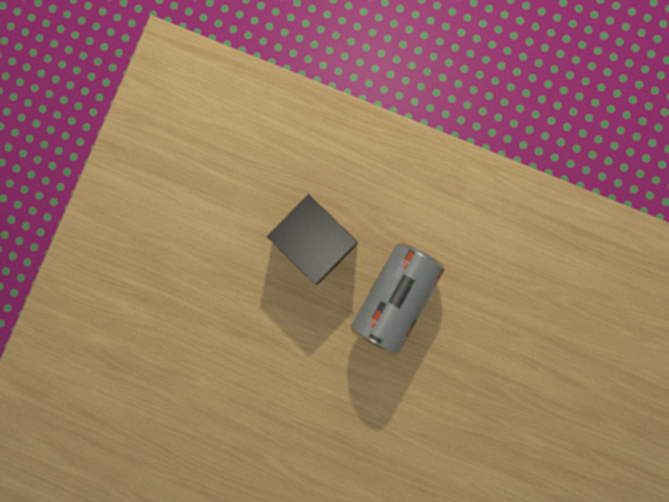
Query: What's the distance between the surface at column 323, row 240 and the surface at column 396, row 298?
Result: 10.9 centimetres
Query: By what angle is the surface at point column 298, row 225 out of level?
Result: 0°
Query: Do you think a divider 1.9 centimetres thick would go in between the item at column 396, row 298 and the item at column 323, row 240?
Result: Yes
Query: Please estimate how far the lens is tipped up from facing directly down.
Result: 4°
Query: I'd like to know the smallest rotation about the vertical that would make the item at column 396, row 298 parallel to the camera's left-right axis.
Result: 61°
